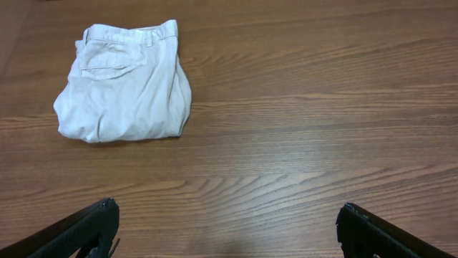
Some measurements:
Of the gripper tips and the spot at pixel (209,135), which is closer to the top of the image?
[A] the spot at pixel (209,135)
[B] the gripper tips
A

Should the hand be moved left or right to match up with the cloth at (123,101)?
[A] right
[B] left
B

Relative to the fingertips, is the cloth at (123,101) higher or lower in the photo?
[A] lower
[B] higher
B

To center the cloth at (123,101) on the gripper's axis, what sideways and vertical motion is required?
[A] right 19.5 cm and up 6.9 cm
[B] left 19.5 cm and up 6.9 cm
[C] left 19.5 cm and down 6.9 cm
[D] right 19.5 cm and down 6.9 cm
C

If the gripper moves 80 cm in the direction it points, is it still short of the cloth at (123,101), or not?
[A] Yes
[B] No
B

